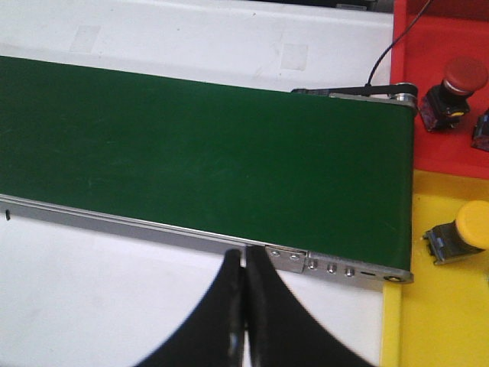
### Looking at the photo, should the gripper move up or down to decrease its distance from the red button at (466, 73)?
up

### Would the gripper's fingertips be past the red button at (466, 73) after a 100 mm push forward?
no

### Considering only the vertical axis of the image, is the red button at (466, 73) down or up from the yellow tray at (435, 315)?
up

